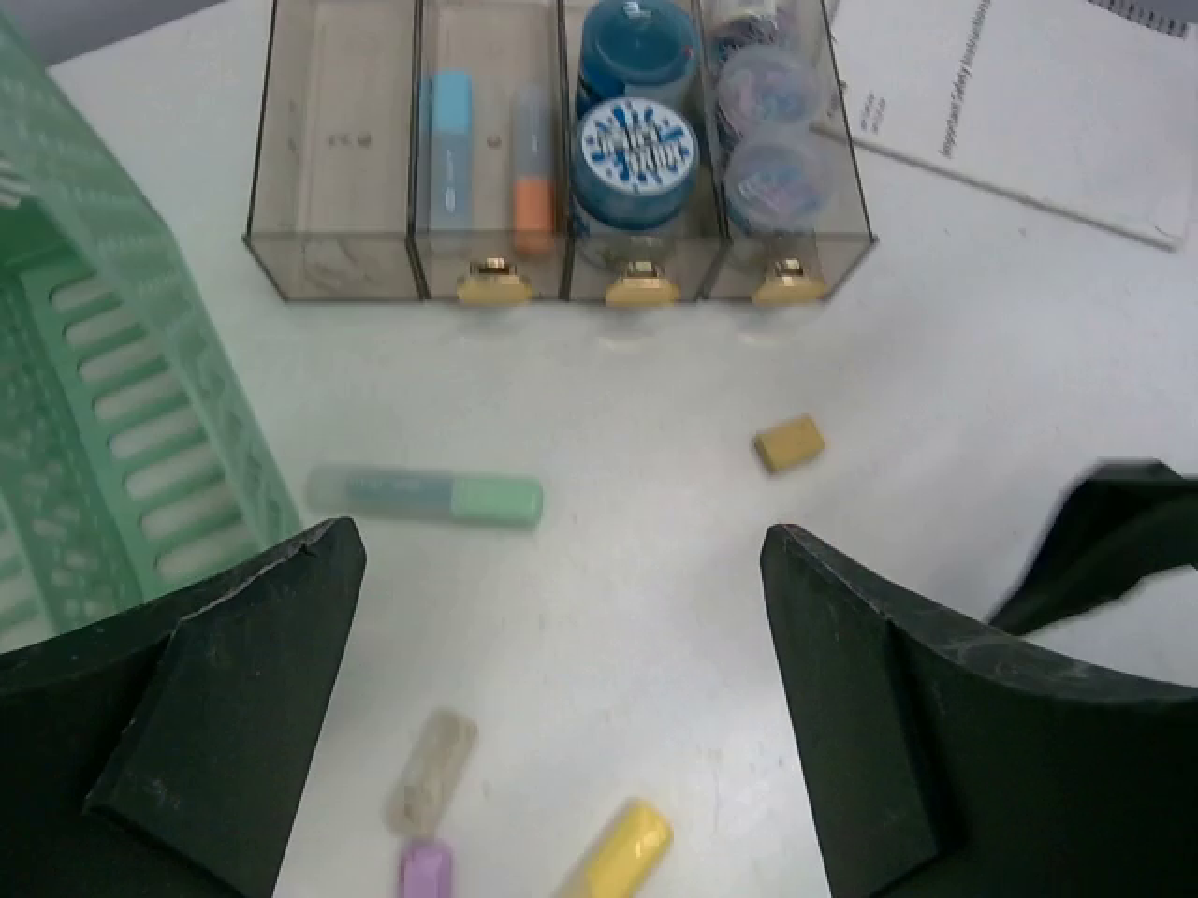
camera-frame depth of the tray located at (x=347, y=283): 15.5 inches.
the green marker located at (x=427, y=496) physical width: 1.1 inches.
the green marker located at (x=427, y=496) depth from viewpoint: 14.6 inches.
